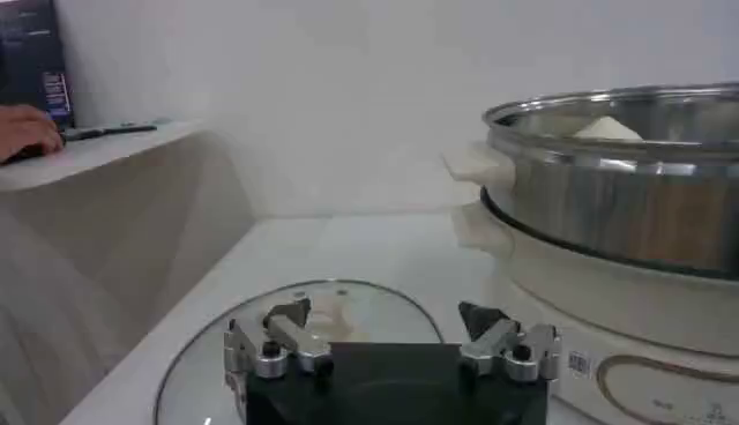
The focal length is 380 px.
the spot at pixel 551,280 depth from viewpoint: 10.9 inches.
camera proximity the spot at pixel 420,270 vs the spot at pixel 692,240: The spot at pixel 692,240.
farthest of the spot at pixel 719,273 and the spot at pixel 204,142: The spot at pixel 204,142.
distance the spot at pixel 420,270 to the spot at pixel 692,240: 14.0 inches.
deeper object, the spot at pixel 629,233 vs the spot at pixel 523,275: The spot at pixel 523,275.
